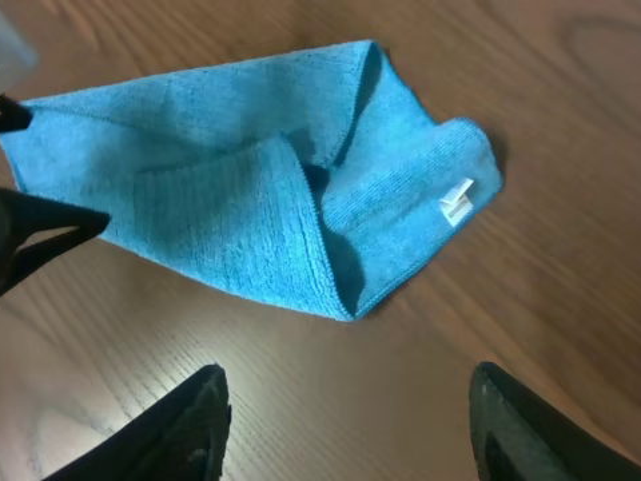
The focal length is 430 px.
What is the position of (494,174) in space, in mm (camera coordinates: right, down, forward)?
(116, -44, 282)

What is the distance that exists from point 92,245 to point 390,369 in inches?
9.34

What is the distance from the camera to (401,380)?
27.5 centimetres

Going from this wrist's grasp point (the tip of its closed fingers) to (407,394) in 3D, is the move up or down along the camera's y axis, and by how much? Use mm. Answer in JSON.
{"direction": "down", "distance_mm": 63}

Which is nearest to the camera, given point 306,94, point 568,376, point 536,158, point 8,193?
point 8,193

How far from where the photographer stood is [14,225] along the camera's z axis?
190mm

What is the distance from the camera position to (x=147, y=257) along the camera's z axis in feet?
1.014

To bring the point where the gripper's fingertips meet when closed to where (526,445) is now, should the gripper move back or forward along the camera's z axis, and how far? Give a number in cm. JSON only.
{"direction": "back", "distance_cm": 2.9}

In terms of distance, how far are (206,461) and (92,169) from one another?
321 millimetres

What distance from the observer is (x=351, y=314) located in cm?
27.2

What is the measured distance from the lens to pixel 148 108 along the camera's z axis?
0.339m

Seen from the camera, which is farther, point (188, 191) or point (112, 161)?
point (112, 161)

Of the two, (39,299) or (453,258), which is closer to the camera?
(453,258)

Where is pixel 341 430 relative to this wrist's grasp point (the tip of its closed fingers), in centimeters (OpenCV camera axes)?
(0.9, 8.6, 17.9)

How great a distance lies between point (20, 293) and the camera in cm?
33.3

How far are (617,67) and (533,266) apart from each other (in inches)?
6.51

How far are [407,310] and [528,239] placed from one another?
9.4 centimetres

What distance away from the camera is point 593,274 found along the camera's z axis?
27.2 centimetres

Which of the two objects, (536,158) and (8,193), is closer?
(8,193)

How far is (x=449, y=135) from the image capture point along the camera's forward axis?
272 millimetres

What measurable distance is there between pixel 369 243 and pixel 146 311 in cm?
16.5

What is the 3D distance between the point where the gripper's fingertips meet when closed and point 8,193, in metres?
0.186

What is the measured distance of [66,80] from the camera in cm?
37.6

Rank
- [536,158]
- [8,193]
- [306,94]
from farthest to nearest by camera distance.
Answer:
1. [306,94]
2. [536,158]
3. [8,193]

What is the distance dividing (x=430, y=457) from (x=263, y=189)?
8.05 inches

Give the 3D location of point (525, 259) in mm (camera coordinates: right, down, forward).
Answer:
(137, 13, 281)

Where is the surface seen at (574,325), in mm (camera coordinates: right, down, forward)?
(162, 54, 266)
